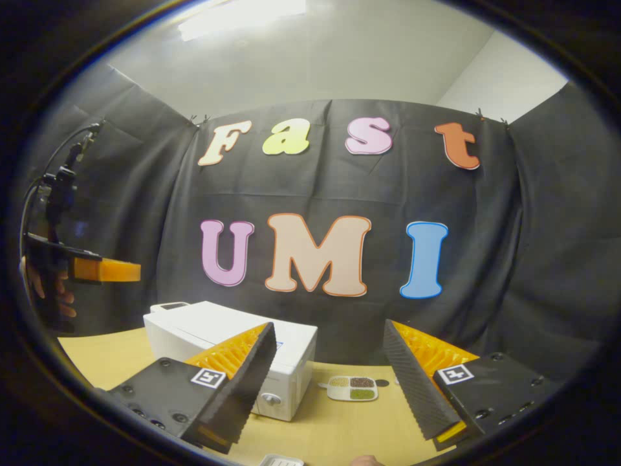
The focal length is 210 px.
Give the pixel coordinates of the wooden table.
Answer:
(107, 356)

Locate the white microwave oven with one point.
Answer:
(224, 336)

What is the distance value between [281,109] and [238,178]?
1.559ft

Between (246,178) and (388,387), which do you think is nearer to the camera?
(388,387)

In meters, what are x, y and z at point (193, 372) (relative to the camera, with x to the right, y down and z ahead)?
(-0.059, 0.075, 0.066)

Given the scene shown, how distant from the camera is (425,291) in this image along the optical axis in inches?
23.54

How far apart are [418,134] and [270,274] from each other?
0.856 m

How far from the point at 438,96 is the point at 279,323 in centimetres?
257.2

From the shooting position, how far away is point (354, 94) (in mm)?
1681

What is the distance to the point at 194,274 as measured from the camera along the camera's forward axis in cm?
80.7

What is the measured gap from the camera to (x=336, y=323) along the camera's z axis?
26.18 inches

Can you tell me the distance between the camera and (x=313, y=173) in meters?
0.761

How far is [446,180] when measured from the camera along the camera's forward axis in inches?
24.27

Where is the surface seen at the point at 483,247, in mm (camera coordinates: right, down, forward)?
(603, 55, 542)

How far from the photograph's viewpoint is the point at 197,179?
2.966 feet

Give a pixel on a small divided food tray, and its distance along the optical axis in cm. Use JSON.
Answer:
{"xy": [353, 388], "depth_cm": 47.3}

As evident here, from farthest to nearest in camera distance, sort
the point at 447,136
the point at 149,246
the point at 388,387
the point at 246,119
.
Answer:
the point at 246,119 > the point at 149,246 > the point at 447,136 > the point at 388,387

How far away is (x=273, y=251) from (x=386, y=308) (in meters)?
0.465

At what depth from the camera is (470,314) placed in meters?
0.541

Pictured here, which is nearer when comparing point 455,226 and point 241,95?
point 455,226
